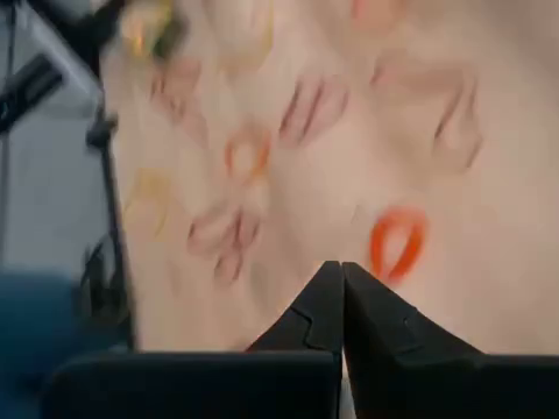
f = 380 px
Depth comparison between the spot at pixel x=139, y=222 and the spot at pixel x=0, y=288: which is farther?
The spot at pixel x=0, y=288
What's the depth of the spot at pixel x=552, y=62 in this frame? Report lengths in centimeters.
27.9 cm
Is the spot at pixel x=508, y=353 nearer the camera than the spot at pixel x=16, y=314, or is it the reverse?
The spot at pixel x=508, y=353
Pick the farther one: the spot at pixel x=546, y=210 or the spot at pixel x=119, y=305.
The spot at pixel x=119, y=305
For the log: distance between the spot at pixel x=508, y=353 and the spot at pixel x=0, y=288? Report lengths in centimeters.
64.1 cm
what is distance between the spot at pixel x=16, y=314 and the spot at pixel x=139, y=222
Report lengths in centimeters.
26.1 cm
